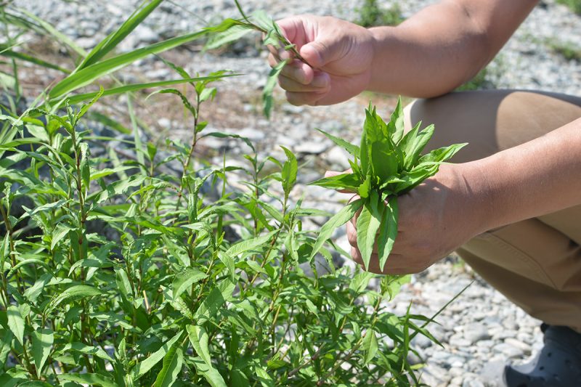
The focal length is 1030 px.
Edge to edge, how wide is the pointed leaf seen at (368,227) in centimetres?
about 2 cm

Camera-to-cut sprig in hand seen at (380,179) range in centimetres?
about 95 cm

How long is the pointed leaf seen at (368,227) in centimetres?
about 7 cm

Tell me how far it is between the pointed leaf seen at (368,227) and the cut sprig in hand seen at (380,179). [centimetres]
about 5 cm

